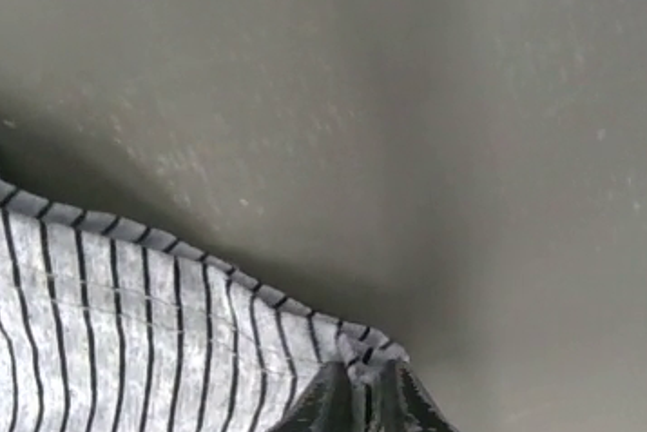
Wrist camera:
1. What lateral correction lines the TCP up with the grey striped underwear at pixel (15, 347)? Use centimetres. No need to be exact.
left 8 cm
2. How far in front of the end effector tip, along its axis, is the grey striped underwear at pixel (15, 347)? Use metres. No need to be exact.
0.01 m
